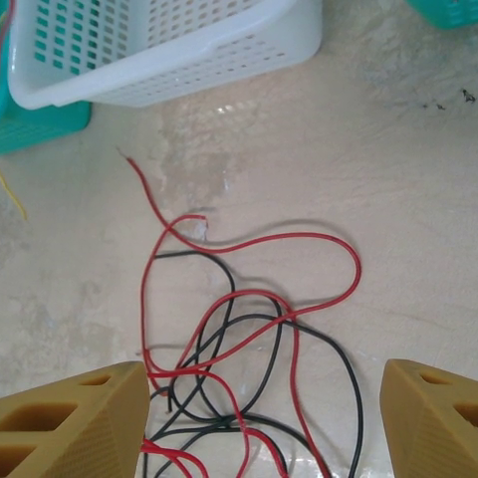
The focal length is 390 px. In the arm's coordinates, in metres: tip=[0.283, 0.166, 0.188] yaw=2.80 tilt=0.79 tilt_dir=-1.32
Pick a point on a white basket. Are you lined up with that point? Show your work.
White basket: at (75, 57)
Spot straight below the gripper: (403, 330)
Error right in the image ≈ -0.252 m
Error up in the image ≈ 0.229 m
Image right, in the arm's axes = (cos(yaw), sin(yaw)) = (cos(2.80), sin(2.80)) = (-0.942, 0.335)
Image up, in the arm's axes = (-sin(yaw), cos(yaw)) = (-0.335, -0.942)
Move = error right × image right + error up × image up = -0.252 × (-0.942, 0.335) + 0.229 × (-0.335, -0.942) = (0.161, -0.300) m
New position = tip + move = (0.283, 0.166) + (0.161, -0.300) = (0.444, -0.134) m
Distance to move = √(0.161² + (-0.300)²) = 0.340 m
Lined up (within 0.02 m)? 0.340 ≥ 0.02, so no
